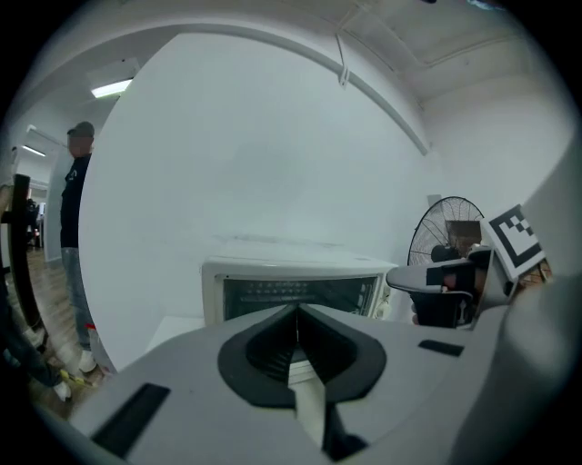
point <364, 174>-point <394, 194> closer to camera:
point <364, 174>
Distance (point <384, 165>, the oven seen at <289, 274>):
0.886 m
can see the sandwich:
false
